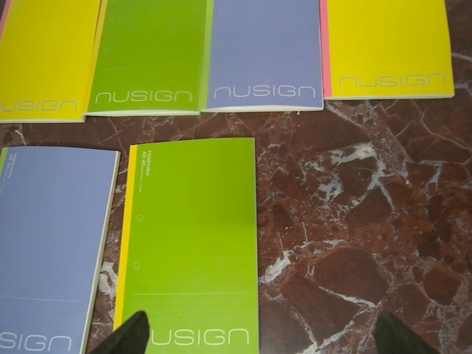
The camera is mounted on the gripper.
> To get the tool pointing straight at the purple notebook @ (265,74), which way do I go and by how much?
2mm right, 81mm up.
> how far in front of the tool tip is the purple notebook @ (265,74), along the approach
Roughly 243mm.
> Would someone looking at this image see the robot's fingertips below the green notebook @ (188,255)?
Yep.
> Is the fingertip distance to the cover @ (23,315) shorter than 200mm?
Nope.
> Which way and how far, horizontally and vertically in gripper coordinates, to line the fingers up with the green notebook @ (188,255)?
80mm left, 79mm down.
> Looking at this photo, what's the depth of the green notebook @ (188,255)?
Roughly 244mm.
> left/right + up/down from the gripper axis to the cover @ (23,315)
255mm left, 132mm down.
